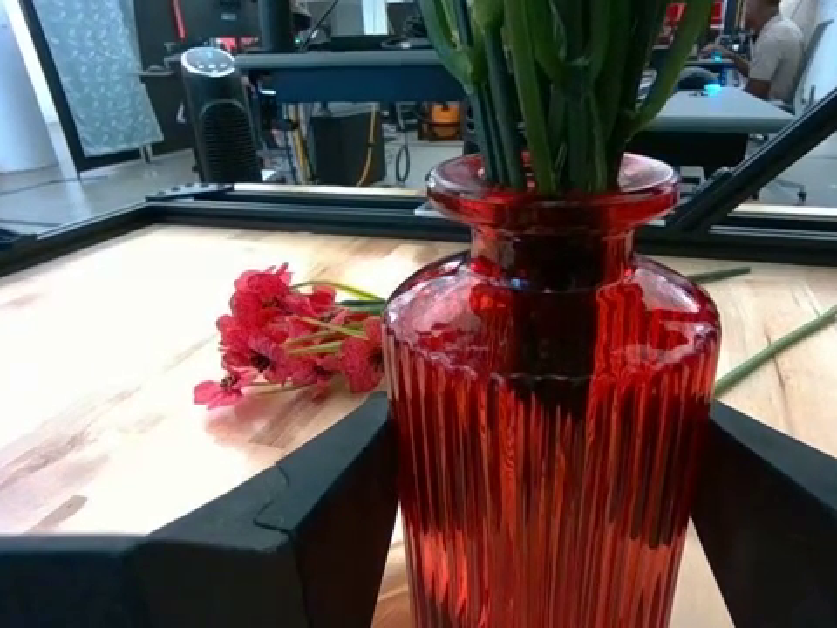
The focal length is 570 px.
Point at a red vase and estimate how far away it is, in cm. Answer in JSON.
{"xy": [551, 339], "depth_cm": 7.6}
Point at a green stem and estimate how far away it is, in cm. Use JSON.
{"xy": [816, 325], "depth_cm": 31.9}
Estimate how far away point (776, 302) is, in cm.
35.1
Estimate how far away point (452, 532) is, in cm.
8.7
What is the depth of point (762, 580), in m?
0.078
